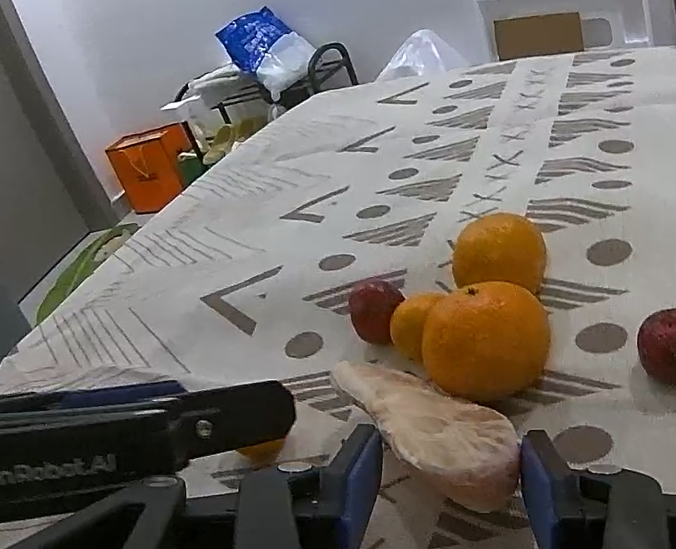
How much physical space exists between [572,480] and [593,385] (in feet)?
0.350

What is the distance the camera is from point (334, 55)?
1.924 meters

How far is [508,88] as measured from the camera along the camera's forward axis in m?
0.426

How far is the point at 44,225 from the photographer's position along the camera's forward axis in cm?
264.2

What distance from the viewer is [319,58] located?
75.57 inches

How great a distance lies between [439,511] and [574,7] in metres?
1.605

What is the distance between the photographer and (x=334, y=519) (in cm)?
9.0

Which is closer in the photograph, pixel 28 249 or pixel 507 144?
pixel 507 144

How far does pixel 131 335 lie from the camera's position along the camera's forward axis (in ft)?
1.083

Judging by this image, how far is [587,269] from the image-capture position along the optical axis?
0.768 feet

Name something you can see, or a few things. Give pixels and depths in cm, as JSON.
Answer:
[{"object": "patterned tablecloth", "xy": [520, 142], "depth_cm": 34.2}]

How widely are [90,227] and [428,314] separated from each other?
292.2cm

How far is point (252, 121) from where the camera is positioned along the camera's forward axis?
2.114m

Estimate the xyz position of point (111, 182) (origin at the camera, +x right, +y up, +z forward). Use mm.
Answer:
(-1081, 430, 2789)

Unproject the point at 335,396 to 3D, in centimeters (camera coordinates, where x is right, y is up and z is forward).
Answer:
(-0.1, -4.7, 23.7)

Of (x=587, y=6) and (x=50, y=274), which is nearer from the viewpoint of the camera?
(x=587, y=6)

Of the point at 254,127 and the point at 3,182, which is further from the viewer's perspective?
the point at 3,182

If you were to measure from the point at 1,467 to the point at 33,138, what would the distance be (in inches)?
113.67
